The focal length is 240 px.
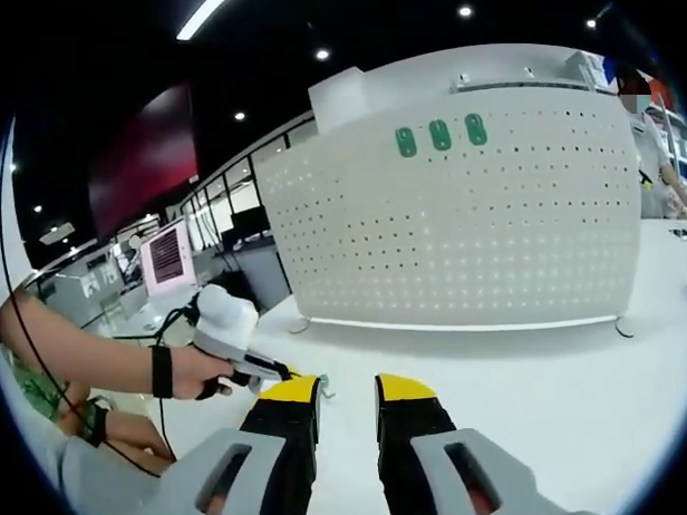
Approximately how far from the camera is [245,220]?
2782 millimetres

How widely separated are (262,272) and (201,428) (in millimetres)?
2215

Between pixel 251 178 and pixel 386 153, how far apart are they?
484.7cm

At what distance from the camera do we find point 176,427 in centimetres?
24.7

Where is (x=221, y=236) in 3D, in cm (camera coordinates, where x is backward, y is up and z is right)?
(-266.3, 26.8, -152.2)

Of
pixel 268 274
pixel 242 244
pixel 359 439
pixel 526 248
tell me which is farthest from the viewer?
pixel 242 244

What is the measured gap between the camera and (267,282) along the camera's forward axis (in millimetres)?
2394

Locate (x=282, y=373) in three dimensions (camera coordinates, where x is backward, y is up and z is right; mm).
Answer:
(-298, -165, -87)

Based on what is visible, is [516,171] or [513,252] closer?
[516,171]

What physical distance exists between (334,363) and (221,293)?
0.771 feet

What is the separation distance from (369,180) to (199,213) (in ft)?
20.23

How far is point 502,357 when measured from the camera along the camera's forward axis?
265mm

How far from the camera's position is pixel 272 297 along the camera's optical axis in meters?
2.43

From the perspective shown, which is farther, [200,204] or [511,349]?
[200,204]

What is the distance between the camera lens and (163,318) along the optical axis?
0.50 metres

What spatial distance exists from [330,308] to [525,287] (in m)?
0.38

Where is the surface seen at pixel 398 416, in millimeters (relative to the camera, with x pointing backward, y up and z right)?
(-70, -57, 20)

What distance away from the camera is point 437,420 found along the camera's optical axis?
0.204 feet

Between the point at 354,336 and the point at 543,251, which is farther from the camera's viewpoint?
the point at 354,336

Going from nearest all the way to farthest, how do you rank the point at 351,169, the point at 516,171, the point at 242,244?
the point at 516,171
the point at 351,169
the point at 242,244

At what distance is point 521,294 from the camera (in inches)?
11.31

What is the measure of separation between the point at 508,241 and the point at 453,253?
0.287ft

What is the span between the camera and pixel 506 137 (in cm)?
22.8
